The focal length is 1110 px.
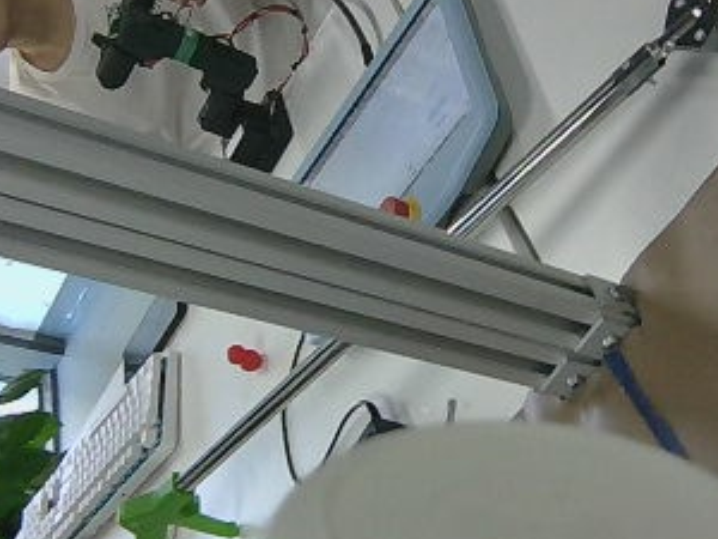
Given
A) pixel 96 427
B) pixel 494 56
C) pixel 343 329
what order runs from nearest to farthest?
pixel 343 329
pixel 494 56
pixel 96 427

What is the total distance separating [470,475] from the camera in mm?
133

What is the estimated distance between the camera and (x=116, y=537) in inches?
52.57

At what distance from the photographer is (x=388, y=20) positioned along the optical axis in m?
1.082

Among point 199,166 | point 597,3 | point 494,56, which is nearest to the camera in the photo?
point 199,166

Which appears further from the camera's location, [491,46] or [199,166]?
[491,46]

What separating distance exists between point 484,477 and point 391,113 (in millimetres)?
848

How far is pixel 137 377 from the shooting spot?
4.413 feet

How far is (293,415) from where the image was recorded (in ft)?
3.431

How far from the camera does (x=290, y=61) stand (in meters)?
1.413

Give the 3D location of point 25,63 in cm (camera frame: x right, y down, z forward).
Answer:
(-46.5, -28.7, 155.6)

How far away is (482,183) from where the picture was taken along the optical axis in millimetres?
856

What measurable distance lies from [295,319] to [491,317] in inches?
3.94

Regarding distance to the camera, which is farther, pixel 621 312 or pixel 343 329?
pixel 621 312

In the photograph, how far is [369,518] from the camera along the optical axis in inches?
4.90

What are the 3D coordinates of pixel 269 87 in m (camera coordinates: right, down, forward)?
(-0.107, -0.218, 1.324)

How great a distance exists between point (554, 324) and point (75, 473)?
3.356 feet

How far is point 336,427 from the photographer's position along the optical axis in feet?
3.182

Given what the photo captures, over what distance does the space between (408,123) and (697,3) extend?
0.308 m

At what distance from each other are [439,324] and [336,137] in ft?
1.735

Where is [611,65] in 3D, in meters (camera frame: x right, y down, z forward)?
(0.178, -0.143, 0.772)

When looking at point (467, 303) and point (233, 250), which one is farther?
point (467, 303)

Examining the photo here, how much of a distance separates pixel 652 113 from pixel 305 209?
328mm
